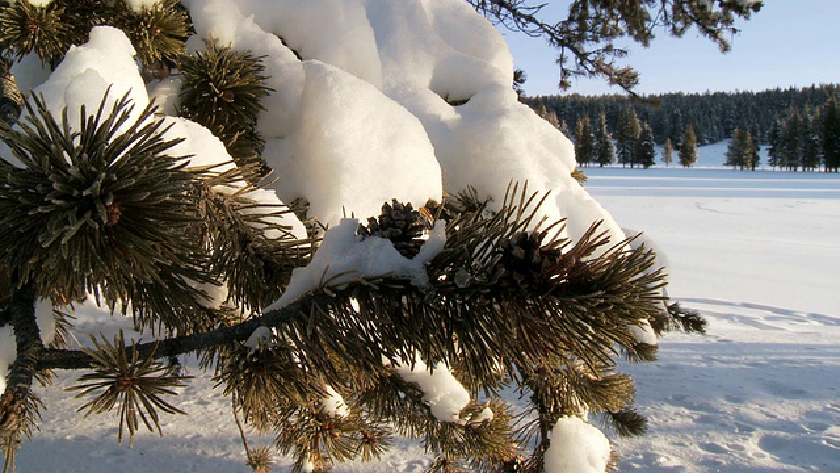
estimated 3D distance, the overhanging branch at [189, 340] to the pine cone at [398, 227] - 15.9 centimeters.
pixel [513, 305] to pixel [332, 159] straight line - 27.7 centimeters.
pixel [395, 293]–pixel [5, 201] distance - 22.0 centimeters.
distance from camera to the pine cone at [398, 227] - 38.7 centimeters.
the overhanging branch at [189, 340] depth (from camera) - 41.3 centimeters.
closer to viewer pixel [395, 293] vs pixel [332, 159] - Pixel [395, 293].
